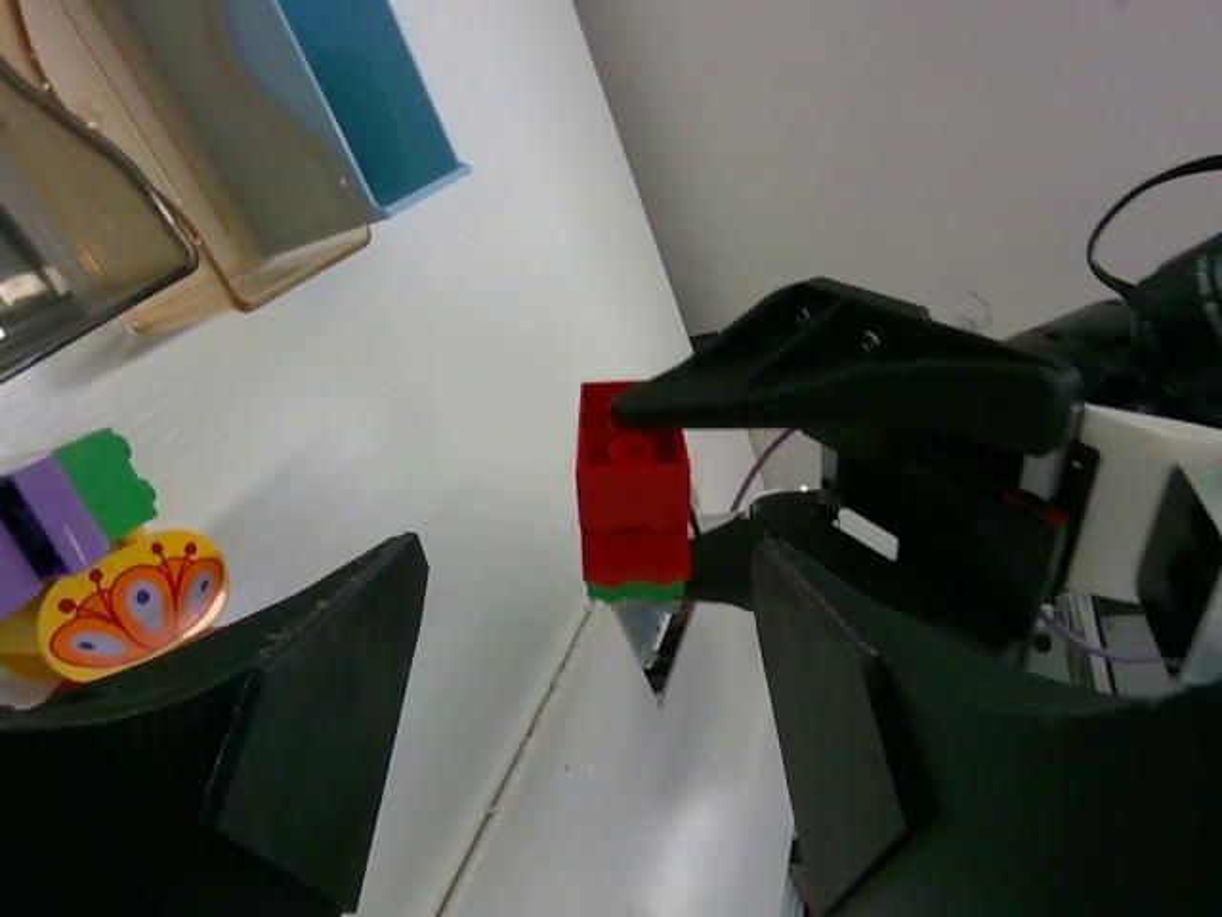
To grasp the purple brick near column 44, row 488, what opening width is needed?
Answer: 1.2 centimetres
